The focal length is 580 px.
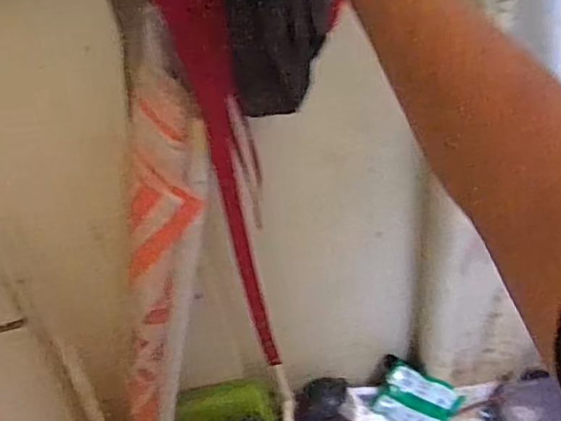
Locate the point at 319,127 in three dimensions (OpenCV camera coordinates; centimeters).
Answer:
(9.6, -19.6, 141.6)

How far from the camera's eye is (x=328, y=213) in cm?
149.9

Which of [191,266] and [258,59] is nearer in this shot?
[258,59]

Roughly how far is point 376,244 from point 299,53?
782mm

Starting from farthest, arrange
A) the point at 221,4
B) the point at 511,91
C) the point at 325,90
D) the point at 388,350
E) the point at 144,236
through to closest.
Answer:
1. the point at 388,350
2. the point at 325,90
3. the point at 144,236
4. the point at 221,4
5. the point at 511,91

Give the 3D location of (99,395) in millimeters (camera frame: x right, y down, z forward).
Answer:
(-370, 380, 1170)

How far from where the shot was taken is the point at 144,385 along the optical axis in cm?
106.9

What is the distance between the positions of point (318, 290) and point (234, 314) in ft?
1.049

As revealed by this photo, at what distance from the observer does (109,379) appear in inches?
45.34

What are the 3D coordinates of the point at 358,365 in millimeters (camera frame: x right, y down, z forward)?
(222, 437, 1601)

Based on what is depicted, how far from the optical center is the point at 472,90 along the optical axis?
393 millimetres

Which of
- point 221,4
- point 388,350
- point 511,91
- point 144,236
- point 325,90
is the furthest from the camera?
point 388,350

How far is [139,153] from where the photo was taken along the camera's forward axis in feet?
2.684

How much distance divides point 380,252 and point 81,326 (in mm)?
731

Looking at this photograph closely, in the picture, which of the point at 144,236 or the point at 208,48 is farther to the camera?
the point at 144,236

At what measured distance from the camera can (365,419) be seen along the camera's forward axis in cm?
142.7

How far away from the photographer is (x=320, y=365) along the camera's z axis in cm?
166.5

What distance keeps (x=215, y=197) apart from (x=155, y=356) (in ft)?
1.142

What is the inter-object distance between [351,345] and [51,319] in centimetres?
83.6

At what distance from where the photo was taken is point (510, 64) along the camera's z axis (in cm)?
38.3

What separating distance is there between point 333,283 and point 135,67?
3.088 ft

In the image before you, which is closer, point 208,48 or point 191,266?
point 208,48

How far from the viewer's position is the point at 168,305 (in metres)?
0.960
